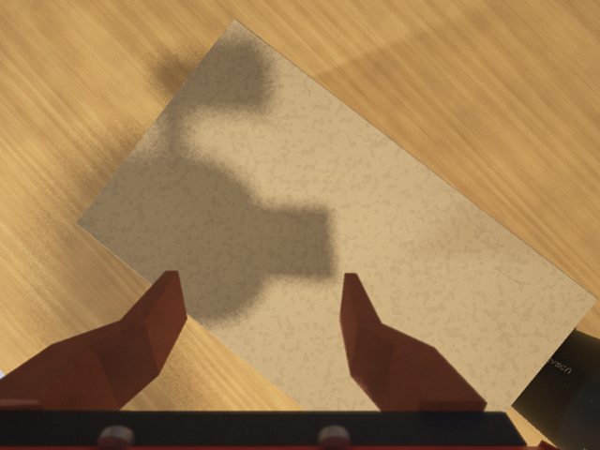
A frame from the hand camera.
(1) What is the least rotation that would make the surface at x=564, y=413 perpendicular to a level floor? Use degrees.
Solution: 0
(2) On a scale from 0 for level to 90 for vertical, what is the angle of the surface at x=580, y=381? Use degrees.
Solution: 90
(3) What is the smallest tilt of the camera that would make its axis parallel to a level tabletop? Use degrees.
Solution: 88
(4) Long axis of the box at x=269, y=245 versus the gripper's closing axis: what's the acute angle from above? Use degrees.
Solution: 37
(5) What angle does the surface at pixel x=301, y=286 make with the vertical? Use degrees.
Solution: 90
